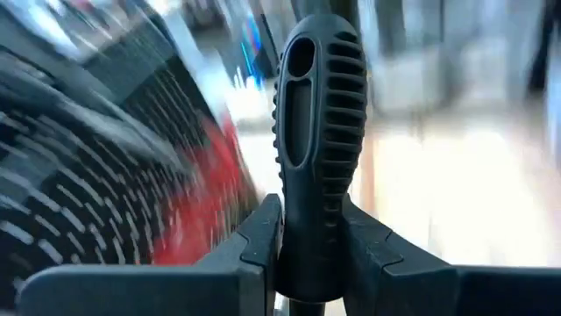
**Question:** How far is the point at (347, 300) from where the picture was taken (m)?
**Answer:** About 0.085 meters

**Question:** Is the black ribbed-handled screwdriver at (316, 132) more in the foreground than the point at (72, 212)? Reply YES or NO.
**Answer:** YES

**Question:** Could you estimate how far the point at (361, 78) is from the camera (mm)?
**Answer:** About 80 millimeters

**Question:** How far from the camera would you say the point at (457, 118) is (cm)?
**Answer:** About 56.7 centimeters

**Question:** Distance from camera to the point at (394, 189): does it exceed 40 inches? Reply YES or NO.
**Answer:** NO

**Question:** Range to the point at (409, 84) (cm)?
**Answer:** About 64.3 centimeters

